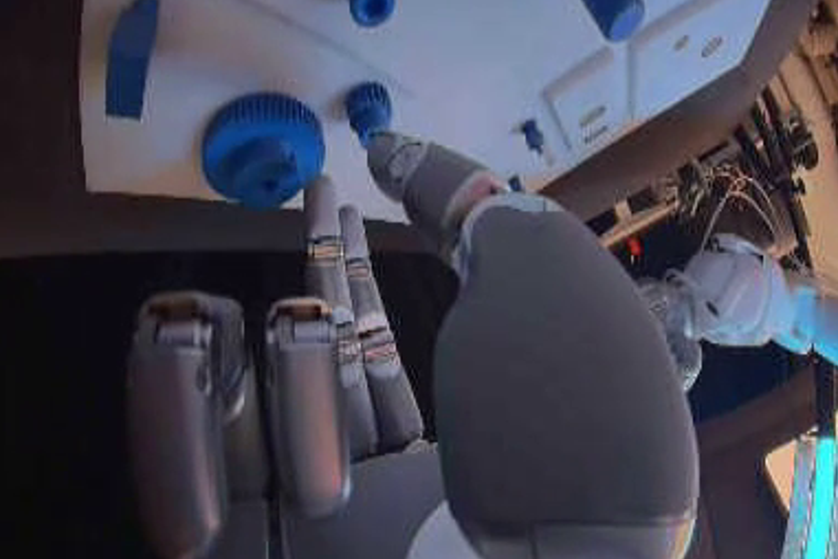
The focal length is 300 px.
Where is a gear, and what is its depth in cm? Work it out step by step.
Position in the image: (260, 148)
Opposite edges: (262, 93), (262, 207)
Apparent span = 207 - 93 = 114 px
Actual span: about 4.7 cm
Distance from the camera = focal length * actual span / apparent span = 300 * 4.7 / 114 = 12.4 cm
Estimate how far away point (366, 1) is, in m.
0.070
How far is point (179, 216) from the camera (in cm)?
15.9
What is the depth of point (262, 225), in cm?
21.4
